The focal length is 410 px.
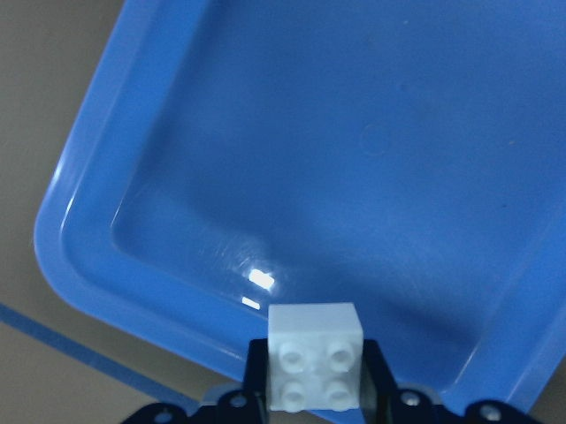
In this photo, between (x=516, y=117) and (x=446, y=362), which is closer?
(x=516, y=117)

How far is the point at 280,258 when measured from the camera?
221 millimetres

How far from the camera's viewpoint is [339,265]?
22.2 cm

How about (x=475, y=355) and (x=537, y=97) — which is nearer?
(x=537, y=97)

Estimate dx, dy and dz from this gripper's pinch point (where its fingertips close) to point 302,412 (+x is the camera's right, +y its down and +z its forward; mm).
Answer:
(-4, 48, 58)

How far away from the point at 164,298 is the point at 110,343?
40 mm

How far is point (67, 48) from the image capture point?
20.2 centimetres

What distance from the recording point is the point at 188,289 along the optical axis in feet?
0.732

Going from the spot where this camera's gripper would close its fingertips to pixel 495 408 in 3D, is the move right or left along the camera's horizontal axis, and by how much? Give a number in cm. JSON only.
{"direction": "right", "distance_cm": 4.1}

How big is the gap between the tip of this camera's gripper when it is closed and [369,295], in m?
0.074

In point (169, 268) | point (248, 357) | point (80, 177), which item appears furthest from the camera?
point (169, 268)

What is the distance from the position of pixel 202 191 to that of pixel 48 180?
0.267 feet

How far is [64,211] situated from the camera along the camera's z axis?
7.72 inches

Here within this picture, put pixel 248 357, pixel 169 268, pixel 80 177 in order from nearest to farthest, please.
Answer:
1. pixel 248 357
2. pixel 80 177
3. pixel 169 268

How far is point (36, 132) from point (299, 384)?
0.179 m

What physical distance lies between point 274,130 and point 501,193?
12.4 cm

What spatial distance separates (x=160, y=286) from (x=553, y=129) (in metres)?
0.221

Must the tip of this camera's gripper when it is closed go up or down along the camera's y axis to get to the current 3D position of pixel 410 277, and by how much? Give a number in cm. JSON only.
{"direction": "up", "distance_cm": 2.3}

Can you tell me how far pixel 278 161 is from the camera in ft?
0.698

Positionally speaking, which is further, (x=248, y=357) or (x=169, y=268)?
(x=169, y=268)

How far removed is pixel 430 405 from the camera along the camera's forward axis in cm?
11.1

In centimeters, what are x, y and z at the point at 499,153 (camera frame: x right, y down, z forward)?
(11.1, -3.1, 21.3)

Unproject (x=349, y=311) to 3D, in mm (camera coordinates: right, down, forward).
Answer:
(24, 37, 154)

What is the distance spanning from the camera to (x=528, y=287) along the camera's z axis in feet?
0.678

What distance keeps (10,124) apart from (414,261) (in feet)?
0.730

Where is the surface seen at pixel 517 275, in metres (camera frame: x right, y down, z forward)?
(0.121, 0.032, 0.214)

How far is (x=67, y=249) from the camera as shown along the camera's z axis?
0.206 m
